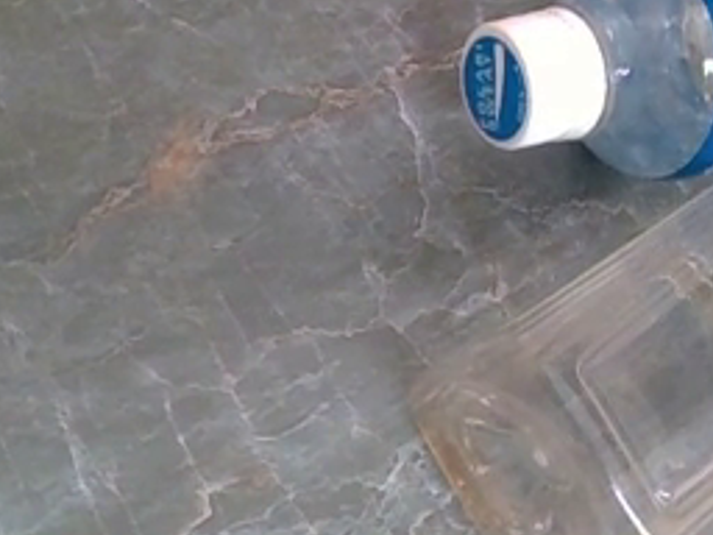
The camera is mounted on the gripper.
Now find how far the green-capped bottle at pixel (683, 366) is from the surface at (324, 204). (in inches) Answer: 3.6 inches.
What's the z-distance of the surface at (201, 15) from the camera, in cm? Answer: 25.9 centimetres.
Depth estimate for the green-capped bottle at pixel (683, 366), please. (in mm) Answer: 218 millimetres.
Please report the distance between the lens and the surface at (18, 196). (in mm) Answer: 232 millimetres.
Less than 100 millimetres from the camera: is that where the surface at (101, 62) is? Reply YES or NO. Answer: NO.
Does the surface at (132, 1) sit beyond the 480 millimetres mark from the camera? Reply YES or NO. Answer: NO.
